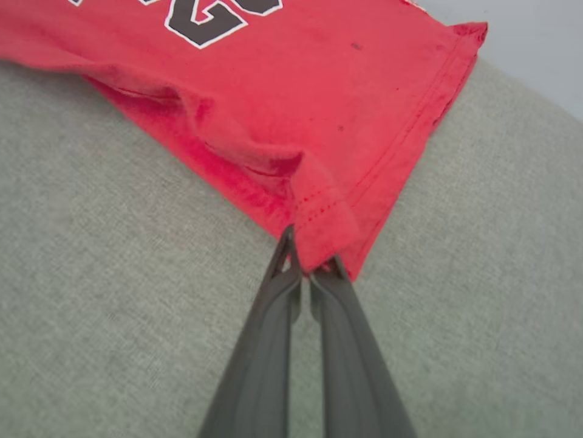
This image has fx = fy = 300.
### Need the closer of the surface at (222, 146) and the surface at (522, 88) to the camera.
The surface at (222, 146).

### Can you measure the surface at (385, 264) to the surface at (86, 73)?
18.9 centimeters.

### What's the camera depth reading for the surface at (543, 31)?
32.4 centimeters.

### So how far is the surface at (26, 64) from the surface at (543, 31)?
48.8 centimeters.

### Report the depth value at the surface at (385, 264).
15.4 centimeters.

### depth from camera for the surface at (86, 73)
15.8 centimeters.

